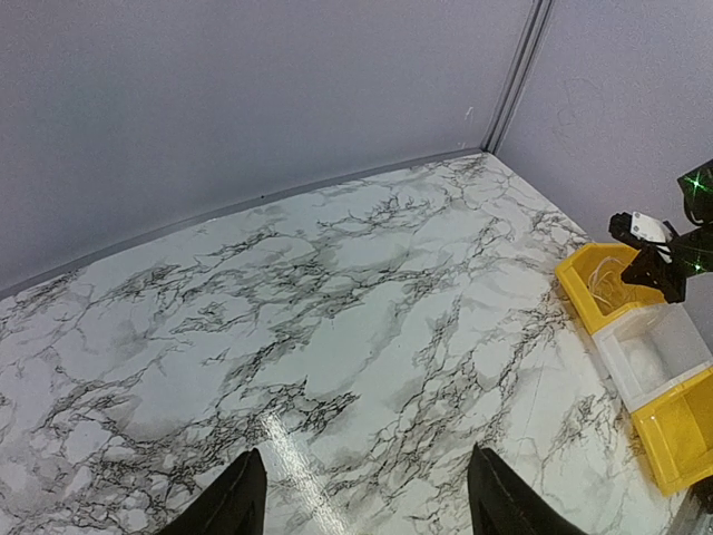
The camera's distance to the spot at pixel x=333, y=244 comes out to 51cm.
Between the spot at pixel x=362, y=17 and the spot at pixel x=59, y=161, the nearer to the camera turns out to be the spot at pixel x=59, y=161.
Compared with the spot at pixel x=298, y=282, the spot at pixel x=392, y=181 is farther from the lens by 17cm.
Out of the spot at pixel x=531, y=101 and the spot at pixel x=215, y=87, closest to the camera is the spot at pixel x=215, y=87.
